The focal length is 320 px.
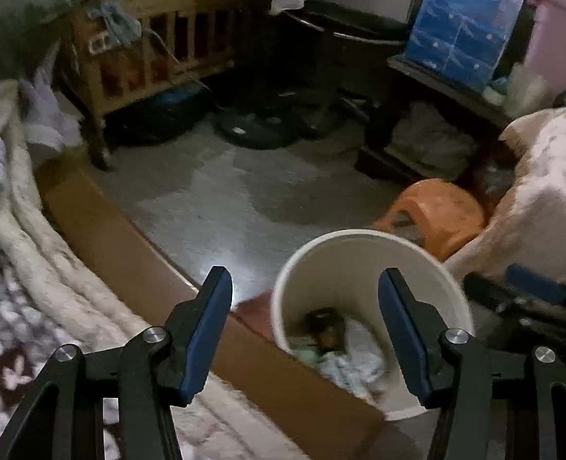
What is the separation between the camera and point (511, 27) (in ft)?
1.804

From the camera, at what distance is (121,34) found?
0.680 meters

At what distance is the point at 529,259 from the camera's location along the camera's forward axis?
0.429 metres

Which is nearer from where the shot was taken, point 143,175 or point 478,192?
point 478,192

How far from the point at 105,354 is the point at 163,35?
1047mm

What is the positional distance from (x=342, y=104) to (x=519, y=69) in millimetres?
773

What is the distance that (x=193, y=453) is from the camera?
6.28 inches

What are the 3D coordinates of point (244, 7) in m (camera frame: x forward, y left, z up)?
(0.972, 0.161, 0.822)

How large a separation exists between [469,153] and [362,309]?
649 mm

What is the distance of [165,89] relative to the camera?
0.997 meters

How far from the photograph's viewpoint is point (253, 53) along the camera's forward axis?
117.0 centimetres

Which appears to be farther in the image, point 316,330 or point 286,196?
point 286,196

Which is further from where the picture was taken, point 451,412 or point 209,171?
point 209,171

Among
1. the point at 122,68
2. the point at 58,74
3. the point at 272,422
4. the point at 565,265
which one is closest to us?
the point at 272,422

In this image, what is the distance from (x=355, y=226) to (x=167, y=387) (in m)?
0.919

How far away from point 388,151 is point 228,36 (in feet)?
2.431

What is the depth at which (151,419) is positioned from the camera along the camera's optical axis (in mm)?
56

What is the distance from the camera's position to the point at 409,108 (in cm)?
91.5

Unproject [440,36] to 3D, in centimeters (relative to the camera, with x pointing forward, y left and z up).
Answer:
(69.3, -44.2, 53.7)

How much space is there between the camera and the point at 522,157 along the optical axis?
0.608 meters

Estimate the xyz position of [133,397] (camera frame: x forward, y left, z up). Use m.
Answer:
(0.061, 0.035, -0.039)

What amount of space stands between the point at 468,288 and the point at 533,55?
945mm

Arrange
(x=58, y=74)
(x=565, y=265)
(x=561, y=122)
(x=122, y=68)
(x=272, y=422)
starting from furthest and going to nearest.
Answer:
(x=58, y=74), (x=122, y=68), (x=561, y=122), (x=565, y=265), (x=272, y=422)
